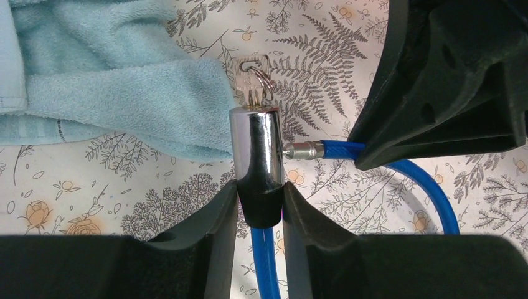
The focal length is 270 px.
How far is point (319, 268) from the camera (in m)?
0.049
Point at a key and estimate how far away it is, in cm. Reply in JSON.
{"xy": [249, 84], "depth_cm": 13.3}
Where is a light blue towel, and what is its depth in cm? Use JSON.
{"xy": [113, 78], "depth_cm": 19.1}
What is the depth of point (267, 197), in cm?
12.7
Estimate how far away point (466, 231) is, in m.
0.264
